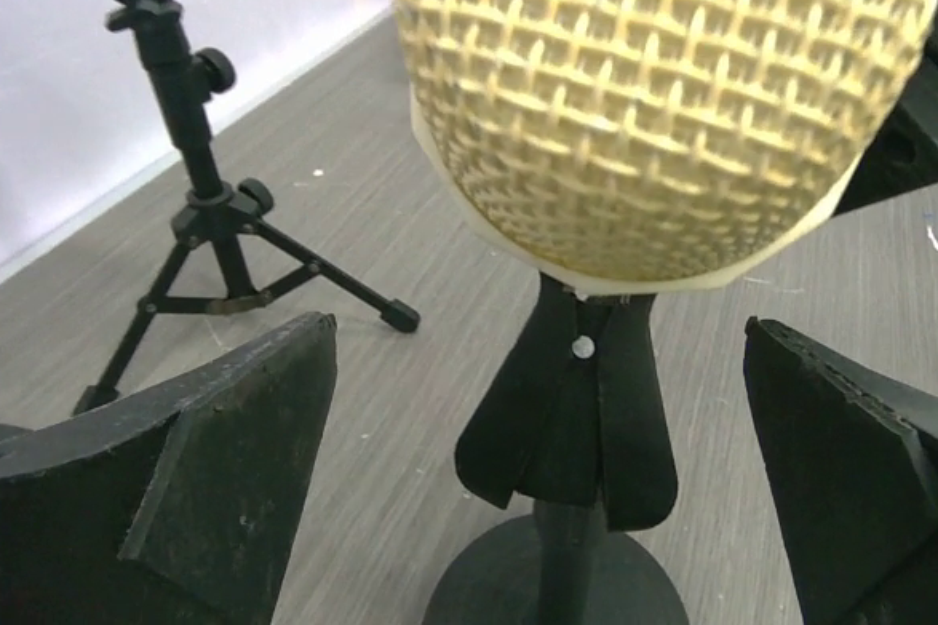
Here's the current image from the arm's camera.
how much distance between gripper fingers and the black stand @ (563, 441) 0.024 m.
